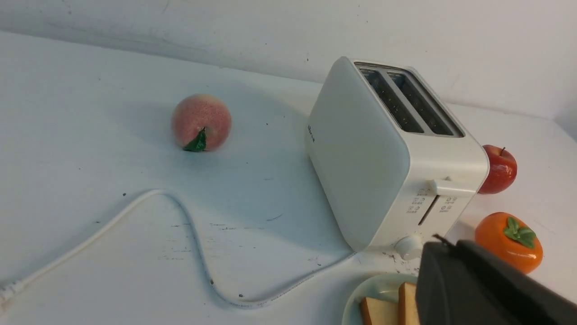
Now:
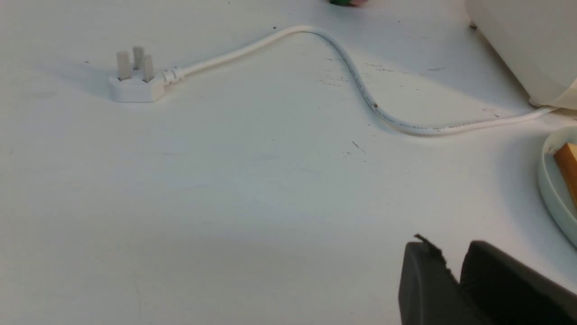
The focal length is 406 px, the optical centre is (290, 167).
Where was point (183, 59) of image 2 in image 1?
[26, 258]
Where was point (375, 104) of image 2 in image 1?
[211, 281]
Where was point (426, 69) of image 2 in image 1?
[265, 220]
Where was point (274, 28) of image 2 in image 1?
[124, 195]
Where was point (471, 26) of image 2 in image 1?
[308, 158]
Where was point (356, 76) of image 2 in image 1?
[199, 244]
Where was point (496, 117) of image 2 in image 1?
[319, 266]
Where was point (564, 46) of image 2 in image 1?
[363, 211]
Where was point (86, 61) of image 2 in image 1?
out of view
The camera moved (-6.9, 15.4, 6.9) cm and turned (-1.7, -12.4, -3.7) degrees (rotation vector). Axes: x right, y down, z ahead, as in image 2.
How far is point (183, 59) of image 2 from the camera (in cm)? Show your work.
Match in image 1: (26, 258)
Lens distortion: small
Corrected for the turn = (26, 258) rotated by (1.7, 12.4, 3.7) degrees = (134, 224)
Shift in y = 224 − 59 = 165 px
Pixels from centre = 224 − 167 = 57 px
Depth = (focal length × move down − pixels from centre × move ahead) / shift = (406 × 15.4 − 57 × 6.9) / 165 = (6252.4 − 393.3) / 165 = 5859.1 / 165 = 35.5 cm
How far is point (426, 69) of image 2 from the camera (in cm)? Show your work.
Match in image 1: (265, 220)
Lens distortion: small
Corrected for the turn = (265, 220) rotated by (1.7, 12.4, 3.7) degrees = (350, 209)
Shift in y = 209 − 69 = 140 px
Pixels from centre = 209 − 167 = 42 px
Depth = (focal length × move down − pixels from centre × move ahead) / shift = (406 × 15.4 − 42 × 6.9) / 140 = (6252.4 − 289.8) / 140 = 5962.6 / 140 = 42.6 cm
